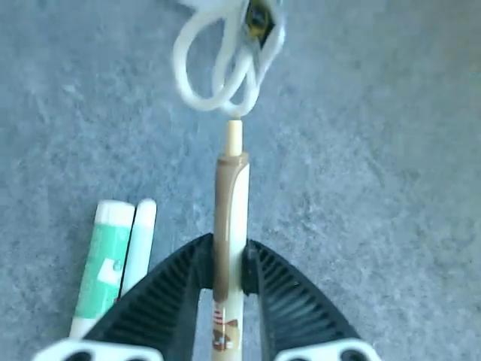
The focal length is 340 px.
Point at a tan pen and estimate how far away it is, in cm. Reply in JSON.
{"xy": [227, 204], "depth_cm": 12.0}
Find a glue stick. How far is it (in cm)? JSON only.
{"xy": [101, 263], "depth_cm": 17.5}
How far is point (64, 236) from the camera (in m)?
0.190
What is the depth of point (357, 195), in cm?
23.2
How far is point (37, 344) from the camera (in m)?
0.176
